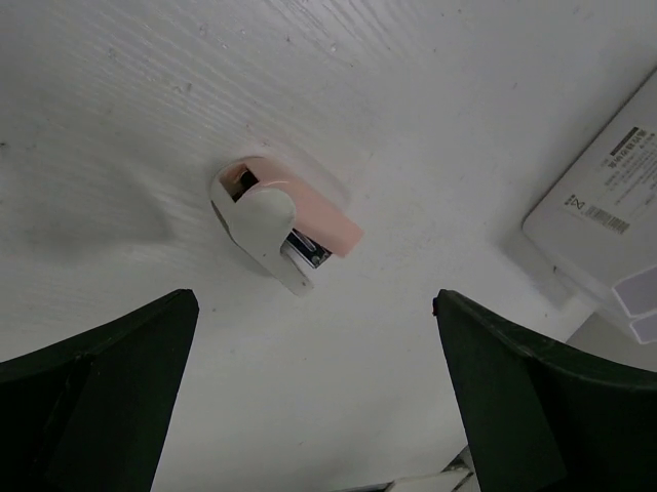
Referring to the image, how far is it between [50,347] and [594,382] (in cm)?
10.7

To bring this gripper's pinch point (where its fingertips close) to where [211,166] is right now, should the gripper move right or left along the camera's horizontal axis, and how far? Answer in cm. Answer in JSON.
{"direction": "left", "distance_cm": 4.0}

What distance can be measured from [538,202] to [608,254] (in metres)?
0.06

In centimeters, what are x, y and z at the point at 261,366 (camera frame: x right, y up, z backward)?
(-4.1, -6.7, -23.4)

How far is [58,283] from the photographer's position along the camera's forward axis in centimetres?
14.9

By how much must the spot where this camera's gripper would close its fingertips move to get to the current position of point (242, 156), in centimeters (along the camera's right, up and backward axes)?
(-2.9, 5.3, -0.7)

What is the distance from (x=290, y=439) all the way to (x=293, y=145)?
22.7 centimetres

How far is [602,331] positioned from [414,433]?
30.9 cm

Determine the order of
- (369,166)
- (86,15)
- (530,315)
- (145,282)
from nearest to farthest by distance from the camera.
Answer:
1. (86,15)
2. (145,282)
3. (369,166)
4. (530,315)

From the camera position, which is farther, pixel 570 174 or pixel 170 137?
pixel 570 174

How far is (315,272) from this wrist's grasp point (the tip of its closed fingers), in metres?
0.06

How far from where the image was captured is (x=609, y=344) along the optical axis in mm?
522

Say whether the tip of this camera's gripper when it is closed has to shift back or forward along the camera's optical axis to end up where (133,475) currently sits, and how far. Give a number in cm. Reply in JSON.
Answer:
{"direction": "back", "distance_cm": 4.9}

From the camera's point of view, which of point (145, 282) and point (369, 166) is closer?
point (145, 282)

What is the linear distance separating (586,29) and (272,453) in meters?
0.33

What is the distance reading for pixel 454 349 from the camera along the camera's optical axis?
12.5 centimetres

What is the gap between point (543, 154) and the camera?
249 mm

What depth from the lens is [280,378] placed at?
9.82 inches

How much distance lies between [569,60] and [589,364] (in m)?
0.20

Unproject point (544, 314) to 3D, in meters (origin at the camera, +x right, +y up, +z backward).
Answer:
(0.214, -0.063, -0.400)

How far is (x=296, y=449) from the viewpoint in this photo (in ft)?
1.02

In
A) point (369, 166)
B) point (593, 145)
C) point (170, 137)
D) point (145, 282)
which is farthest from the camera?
point (593, 145)

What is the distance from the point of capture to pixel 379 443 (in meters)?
0.38

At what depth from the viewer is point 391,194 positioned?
206mm

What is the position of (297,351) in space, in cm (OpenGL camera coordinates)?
(-2.1, -6.0, -24.2)

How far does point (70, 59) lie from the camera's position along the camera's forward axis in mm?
115
